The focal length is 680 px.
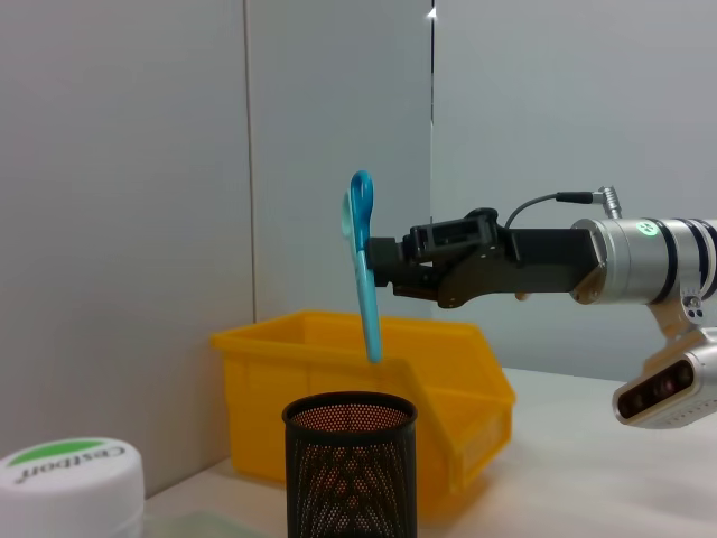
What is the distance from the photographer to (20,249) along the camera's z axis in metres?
0.437

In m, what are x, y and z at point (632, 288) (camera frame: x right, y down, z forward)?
(0.177, 0.011, 0.433)

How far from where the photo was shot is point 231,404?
567mm

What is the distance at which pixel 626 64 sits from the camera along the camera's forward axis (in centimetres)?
86.5

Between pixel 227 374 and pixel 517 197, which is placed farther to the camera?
pixel 517 197

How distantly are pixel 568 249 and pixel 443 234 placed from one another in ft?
0.261

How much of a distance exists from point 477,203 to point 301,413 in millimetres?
590

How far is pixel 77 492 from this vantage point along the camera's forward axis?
0.454 feet

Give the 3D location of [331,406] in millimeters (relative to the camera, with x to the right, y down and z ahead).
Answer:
(-13, 89, 452)

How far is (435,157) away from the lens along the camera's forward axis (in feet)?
3.176

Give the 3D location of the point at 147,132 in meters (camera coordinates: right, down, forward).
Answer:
(-0.154, -0.105, 0.518)

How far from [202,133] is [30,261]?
7.26 inches

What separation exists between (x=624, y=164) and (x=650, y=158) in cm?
3.1

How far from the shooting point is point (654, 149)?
0.870 metres

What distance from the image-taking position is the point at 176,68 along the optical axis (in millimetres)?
540

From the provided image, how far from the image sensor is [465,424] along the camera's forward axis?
1.923 ft

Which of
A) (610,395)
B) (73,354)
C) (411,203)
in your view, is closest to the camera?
(73,354)

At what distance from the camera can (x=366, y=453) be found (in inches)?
14.91

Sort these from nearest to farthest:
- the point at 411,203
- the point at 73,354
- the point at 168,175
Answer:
the point at 73,354, the point at 168,175, the point at 411,203

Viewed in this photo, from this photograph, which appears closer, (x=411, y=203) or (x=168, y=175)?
(x=168, y=175)

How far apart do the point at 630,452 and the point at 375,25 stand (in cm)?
53.8

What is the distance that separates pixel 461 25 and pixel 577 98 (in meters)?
0.185

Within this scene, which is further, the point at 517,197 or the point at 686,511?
the point at 517,197
